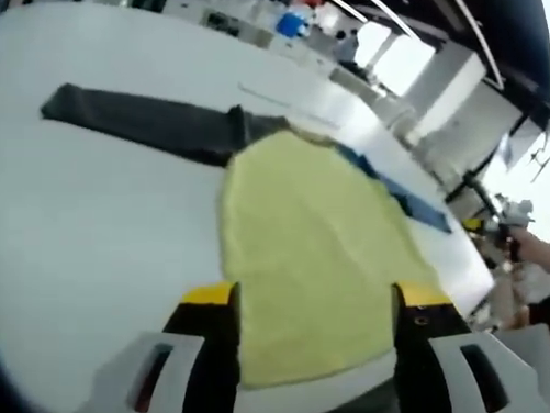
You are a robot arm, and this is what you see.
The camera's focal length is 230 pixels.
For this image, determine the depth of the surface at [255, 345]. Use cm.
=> 16.6 cm
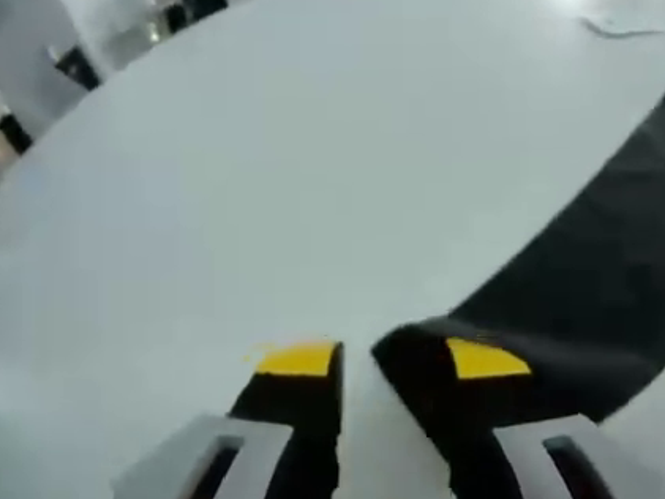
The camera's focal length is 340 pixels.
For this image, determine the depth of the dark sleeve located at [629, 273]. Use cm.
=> 11.8 cm
